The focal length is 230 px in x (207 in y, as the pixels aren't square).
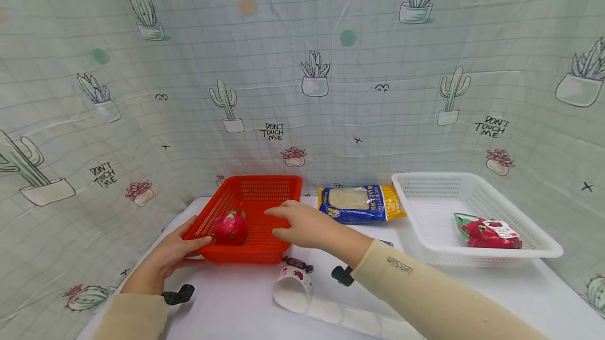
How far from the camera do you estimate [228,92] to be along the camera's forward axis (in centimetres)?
62.0

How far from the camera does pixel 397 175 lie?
75.3cm

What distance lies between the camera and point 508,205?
605 millimetres

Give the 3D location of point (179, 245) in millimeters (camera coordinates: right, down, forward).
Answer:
(-250, 175, 481)

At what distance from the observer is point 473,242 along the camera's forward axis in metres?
0.54

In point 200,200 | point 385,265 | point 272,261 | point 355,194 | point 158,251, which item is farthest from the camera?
point 200,200

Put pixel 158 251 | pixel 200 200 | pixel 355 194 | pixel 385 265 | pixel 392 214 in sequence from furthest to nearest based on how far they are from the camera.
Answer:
pixel 200 200 > pixel 355 194 > pixel 392 214 > pixel 158 251 > pixel 385 265

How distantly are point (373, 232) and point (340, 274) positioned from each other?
29.3 cm

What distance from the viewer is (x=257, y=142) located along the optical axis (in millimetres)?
718

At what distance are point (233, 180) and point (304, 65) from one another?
469 millimetres

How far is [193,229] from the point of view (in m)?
0.58

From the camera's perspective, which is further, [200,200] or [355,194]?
[200,200]

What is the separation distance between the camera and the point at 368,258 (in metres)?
0.34

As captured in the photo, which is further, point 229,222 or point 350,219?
point 350,219

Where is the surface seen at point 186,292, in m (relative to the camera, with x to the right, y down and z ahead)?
(-0.228, 0.274, 0.467)

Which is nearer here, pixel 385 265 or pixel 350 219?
pixel 385 265

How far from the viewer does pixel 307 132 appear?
0.71 metres

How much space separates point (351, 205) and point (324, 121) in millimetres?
300

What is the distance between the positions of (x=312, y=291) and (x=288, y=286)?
5.5 centimetres

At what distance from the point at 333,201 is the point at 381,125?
0.969ft

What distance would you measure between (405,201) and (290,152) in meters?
0.38

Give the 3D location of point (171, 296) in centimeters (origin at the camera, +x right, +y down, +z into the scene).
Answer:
(-24.5, 26.8, 44.4)

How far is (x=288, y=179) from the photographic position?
77.4 cm
